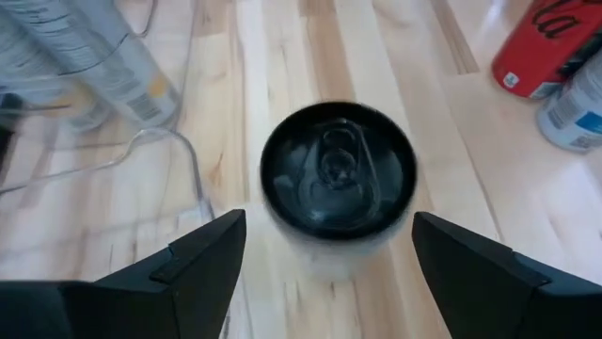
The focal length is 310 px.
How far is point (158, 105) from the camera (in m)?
0.286
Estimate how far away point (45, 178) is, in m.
0.291
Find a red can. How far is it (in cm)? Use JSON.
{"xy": [555, 39], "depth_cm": 23.1}
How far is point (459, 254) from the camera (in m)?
0.079
